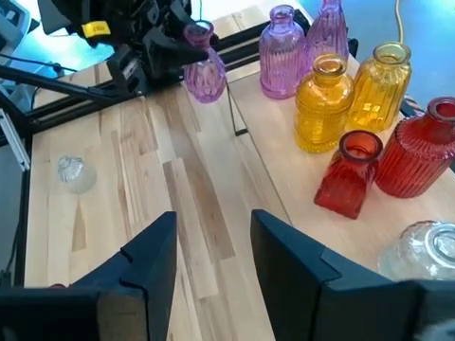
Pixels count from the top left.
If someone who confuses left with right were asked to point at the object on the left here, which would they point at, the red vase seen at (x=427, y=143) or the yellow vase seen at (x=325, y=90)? the red vase
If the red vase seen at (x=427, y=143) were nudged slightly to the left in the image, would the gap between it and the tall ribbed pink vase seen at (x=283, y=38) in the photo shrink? yes
